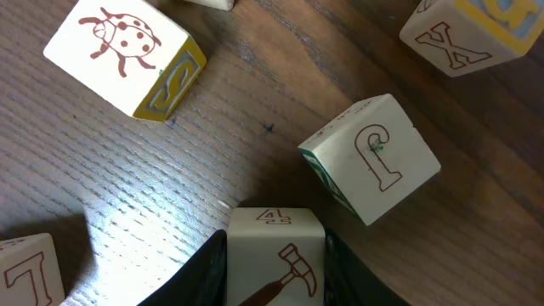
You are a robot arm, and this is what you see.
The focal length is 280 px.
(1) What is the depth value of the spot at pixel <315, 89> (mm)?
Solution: Approximately 111 millimeters.
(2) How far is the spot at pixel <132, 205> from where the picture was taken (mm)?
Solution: Maybe 110 millimeters.
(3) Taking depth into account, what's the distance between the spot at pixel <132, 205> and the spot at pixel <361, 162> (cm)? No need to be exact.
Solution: Roughly 9 centimeters in a straight line.
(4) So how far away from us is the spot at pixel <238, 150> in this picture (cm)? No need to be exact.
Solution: 11 centimeters, roughly.
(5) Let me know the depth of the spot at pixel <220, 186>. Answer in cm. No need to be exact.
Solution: About 11 centimeters.
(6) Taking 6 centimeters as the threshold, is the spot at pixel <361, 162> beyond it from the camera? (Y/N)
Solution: Y
